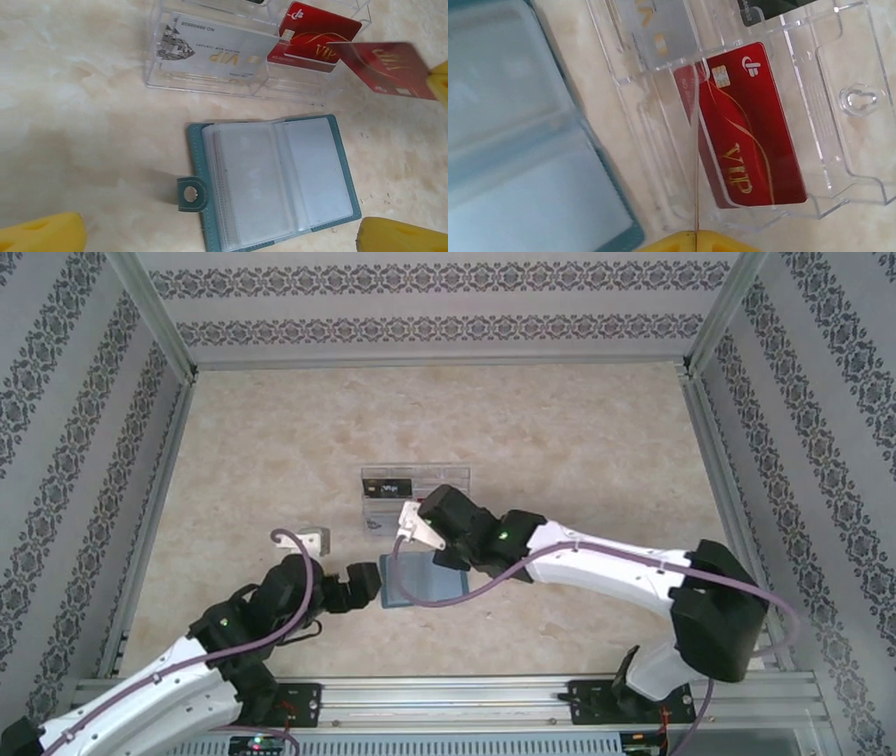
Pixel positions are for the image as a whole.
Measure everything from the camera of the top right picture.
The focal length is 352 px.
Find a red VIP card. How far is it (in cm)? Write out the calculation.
Position in the image: (753, 127)
Edge pixels: (725, 53), (769, 205)
Size in the image = sqrt((769 - 725)^2 + (205 - 53)^2) = 158 px
Real size: about 8.5 cm
Depth = focal length * real size / size in the image = 352 * 8.5 / 158 = 18.9 cm
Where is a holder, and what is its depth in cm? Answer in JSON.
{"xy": [490, 158], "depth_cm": 16.4}
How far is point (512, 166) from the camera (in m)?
0.169
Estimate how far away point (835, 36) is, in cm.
30.4
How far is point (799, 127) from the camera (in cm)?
27.8
